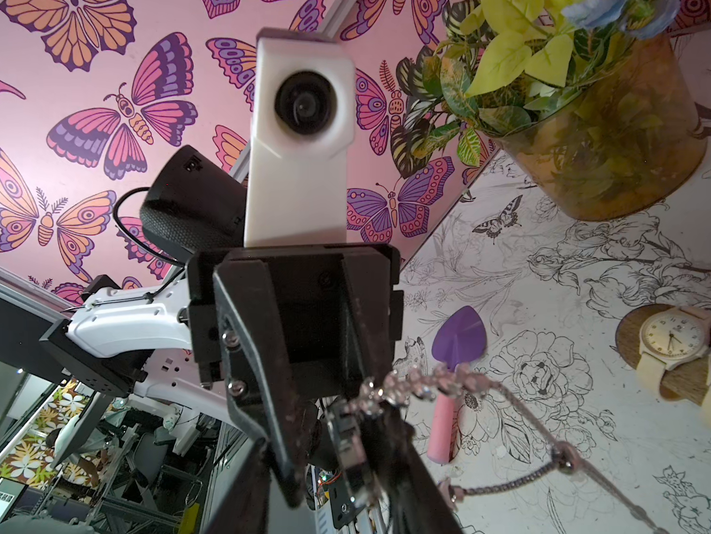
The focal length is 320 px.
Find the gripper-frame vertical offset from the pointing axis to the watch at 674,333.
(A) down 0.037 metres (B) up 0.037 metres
A
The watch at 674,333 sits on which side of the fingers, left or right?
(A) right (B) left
A
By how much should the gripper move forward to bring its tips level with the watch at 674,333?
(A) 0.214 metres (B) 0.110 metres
B
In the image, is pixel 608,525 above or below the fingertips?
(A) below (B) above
A
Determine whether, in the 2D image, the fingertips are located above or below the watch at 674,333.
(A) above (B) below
B
